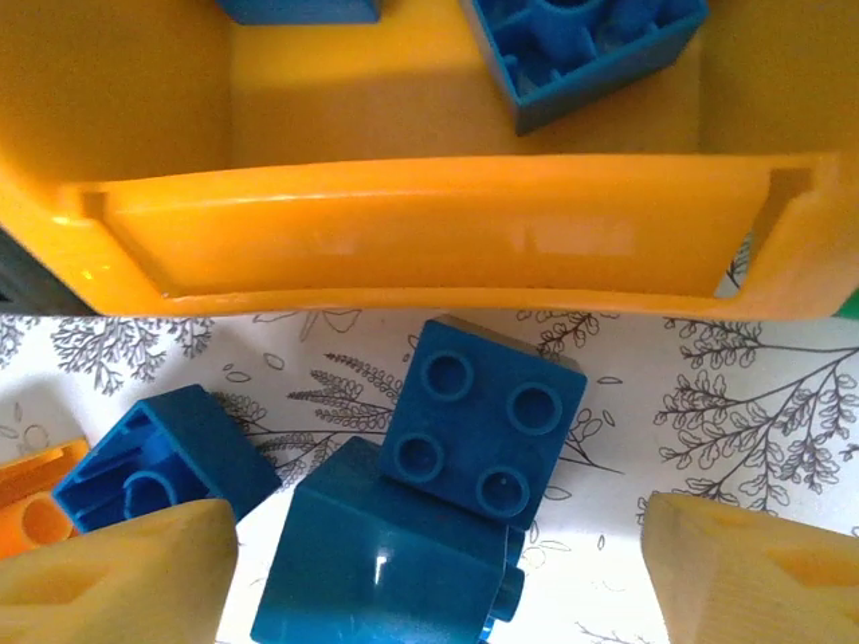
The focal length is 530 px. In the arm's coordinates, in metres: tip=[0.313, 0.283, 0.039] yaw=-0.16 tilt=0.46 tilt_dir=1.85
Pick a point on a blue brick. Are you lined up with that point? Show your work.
Blue brick: pixel (380, 564)
Where the gripper would land: (440, 521)
Error right in the picture ≈ -0.009 m
Error up in the picture ≈ -0.006 m
Picture right, in the arm's axes = (cos(yaw), sin(yaw)) = (cos(-0.16), sin(-0.16)) = (0.987, -0.159)
Picture up, in the arm's axes = (-sin(yaw), cos(yaw)) = (0.159, 0.987)
Move = error right * picture right + error up * picture up = -0.009 * (0.987, -0.159) + (-0.006) * (0.159, 0.987) = (-0.010, -0.004) m
Goal = tip + move = (0.313, 0.283) + (-0.010, -0.004) = (0.303, 0.279) m
Distance to move = sqrt((-0.010)^2 + (-0.004)^2) = 0.011 m
Lined up (within 0.02 m)? 0.011 < 0.02, so yes
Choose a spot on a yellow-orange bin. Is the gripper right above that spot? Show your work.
Yellow-orange bin: pixel (224, 126)
Where the gripper would land: (440, 521)
Error right in the picture ≈ -0.048 m
Error up in the picture ≈ 0.077 m
Picture right, in the arm's axes = (cos(yaw), sin(yaw)) = (cos(-0.16), sin(-0.16)) = (0.987, -0.159)
Picture up, in the arm's axes = (-sin(yaw), cos(yaw)) = (0.159, 0.987)
Move = error right * picture right + error up * picture up = -0.048 * (0.987, -0.159) + 0.077 * (0.159, 0.987) = (-0.035, 0.084) m
Goal = tip + move = (0.313, 0.283) + (-0.035, 0.084) = (0.278, 0.367) m
Distance to move = sqrt((-0.035)^2 + 0.084^2) = 0.091 m
Lined up (within 0.02 m)? 0.091 >= 0.02, so no
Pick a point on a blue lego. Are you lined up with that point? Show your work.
Blue lego: pixel (485, 412)
Where the gripper would land: (440, 521)
Error right in the picture ≈ 0.008 m
Error up in the picture ≈ 0.019 m
Picture right, in the arm's axes = (cos(yaw), sin(yaw)) = (cos(-0.16), sin(-0.16)) = (0.987, -0.159)
Picture up, in the arm's axes = (-sin(yaw), cos(yaw)) = (0.159, 0.987)
Move = error right * picture right + error up * picture up = 0.008 * (0.987, -0.159) + 0.019 * (0.159, 0.987) = (0.011, 0.017) m
Goal = tip + move = (0.313, 0.283) + (0.011, 0.017) = (0.324, 0.300) m
Distance to move = sqrt(0.011^2 + 0.017^2) = 0.02025 m
Lined up (within 0.02 m)? 0.02025 >= 0.02, so no
